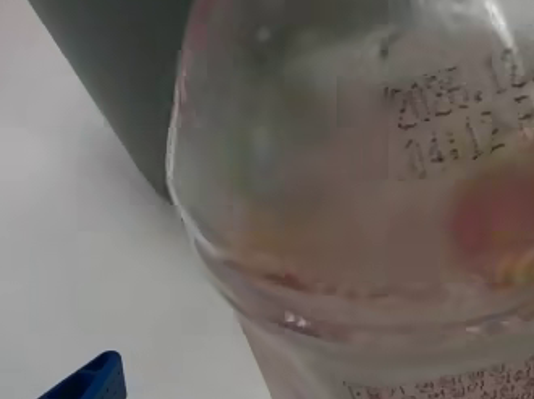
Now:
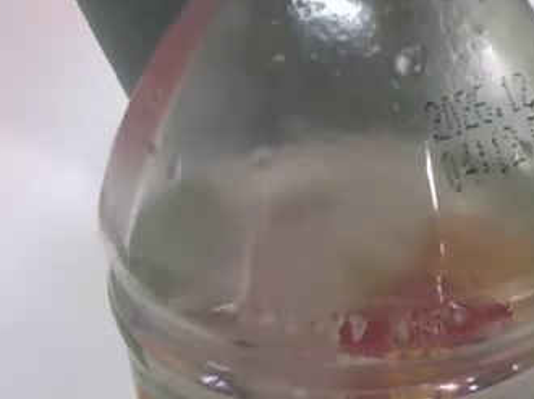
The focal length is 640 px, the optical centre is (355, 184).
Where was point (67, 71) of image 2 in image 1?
[17, 46]
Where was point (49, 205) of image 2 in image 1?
out of view
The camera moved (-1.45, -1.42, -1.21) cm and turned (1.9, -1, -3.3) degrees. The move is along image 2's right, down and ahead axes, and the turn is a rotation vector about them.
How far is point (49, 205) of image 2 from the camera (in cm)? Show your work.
Same point in image 1: out of view, so can't triangulate
Depth ≈ 36.6 cm
